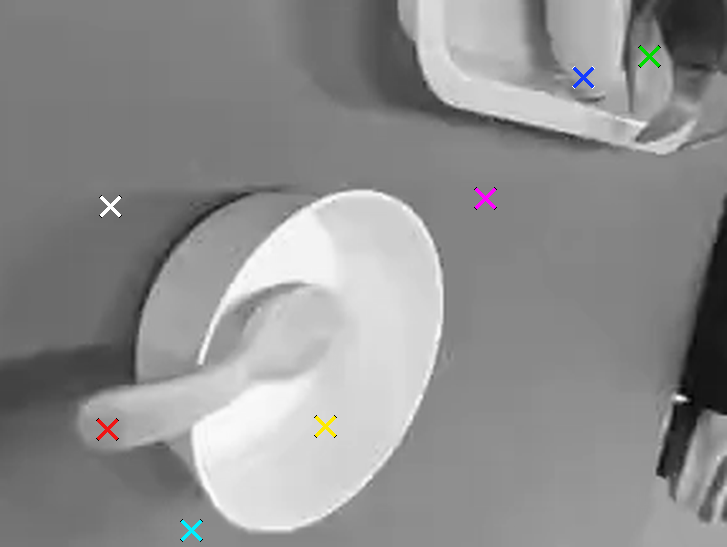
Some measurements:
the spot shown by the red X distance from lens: 25.1 cm
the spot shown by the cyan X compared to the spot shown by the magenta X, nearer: The spot shown by the cyan X
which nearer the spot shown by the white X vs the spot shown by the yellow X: The spot shown by the white X
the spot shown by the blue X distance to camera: 43.5 cm
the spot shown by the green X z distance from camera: 44.4 cm
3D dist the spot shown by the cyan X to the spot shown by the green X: 28.7 cm
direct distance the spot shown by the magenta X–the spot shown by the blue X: 7.1 cm
